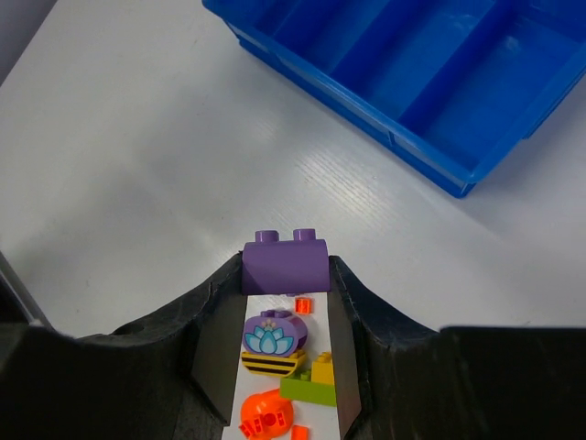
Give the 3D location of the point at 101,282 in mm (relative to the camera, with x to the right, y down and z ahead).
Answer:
(-269, 87, 482)

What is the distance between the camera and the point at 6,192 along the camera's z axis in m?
0.57

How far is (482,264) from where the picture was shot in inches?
13.39

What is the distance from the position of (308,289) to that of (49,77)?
2.150 feet

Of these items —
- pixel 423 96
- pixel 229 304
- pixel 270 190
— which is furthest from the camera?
pixel 270 190

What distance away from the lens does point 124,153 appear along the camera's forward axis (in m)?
0.50

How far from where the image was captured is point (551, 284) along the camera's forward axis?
0.32m

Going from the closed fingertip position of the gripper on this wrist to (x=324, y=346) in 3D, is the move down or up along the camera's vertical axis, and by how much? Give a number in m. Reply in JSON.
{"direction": "down", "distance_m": 0.116}

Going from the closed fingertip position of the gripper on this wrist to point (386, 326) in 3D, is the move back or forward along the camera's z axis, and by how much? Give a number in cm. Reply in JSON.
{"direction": "back", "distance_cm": 7.2}

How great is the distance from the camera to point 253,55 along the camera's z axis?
0.46m

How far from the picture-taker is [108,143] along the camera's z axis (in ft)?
1.68

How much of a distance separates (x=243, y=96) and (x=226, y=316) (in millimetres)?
395

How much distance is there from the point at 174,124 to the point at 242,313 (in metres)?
0.41

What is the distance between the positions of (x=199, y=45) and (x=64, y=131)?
0.25 meters

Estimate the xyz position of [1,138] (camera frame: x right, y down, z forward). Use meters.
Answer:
(-0.498, -0.132, 0.592)

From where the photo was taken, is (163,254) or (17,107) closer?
(163,254)

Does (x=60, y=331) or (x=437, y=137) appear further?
(x=60, y=331)

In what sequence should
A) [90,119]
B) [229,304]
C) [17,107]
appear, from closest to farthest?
[229,304]
[90,119]
[17,107]

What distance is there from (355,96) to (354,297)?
0.25 metres

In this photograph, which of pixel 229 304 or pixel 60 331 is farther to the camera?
pixel 60 331

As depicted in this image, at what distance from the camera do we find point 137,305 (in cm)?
45.8

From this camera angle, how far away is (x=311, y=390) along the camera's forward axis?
34.4 centimetres

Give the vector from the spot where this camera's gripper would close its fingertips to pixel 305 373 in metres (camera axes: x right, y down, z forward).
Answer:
(0.010, 0.136, 0.208)

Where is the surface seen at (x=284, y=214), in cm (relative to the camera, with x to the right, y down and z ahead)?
(-1.8, -0.4, 41.1)

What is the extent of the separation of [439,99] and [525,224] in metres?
0.15

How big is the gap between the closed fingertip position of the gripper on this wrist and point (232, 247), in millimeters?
288

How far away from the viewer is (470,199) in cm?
35.1
